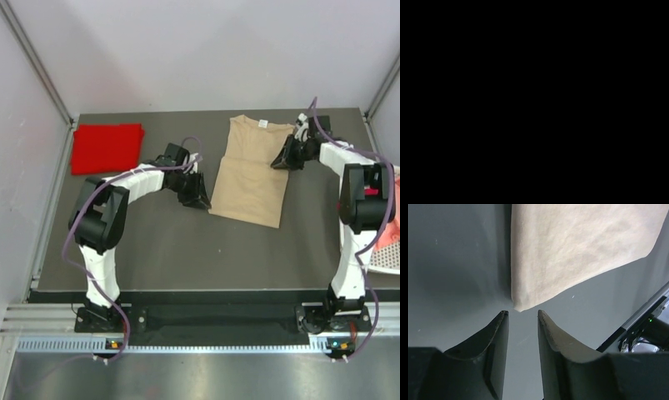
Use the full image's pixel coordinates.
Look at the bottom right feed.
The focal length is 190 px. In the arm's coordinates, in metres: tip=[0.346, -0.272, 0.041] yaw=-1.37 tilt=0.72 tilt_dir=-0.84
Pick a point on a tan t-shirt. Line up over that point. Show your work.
Tan t-shirt: at (578, 230)
Where the gripper would land: (512, 307)
Error right in the picture: about 0.066 m
Error up in the picture: about 0.052 m
Picture right, in the arm's axes = (cos(yaw), sin(yaw)) = (cos(-1.37), sin(-1.37)) = (0.199, -0.980)
Picture up, in the arm's axes = (-sin(yaw), cos(yaw)) = (0.980, 0.199)
Move = error right * picture right + error up * picture up = 0.066 * (0.199, -0.980) + 0.052 * (0.980, 0.199) = (0.064, -0.054) m
New position = tip + move = (0.346, -0.272) + (0.064, -0.054) = (0.410, -0.326) m
Distance to move = sqrt(0.064^2 + (-0.054)^2) = 0.084 m
Already lined up (within 0.02 m)? 0.084 >= 0.02, so no
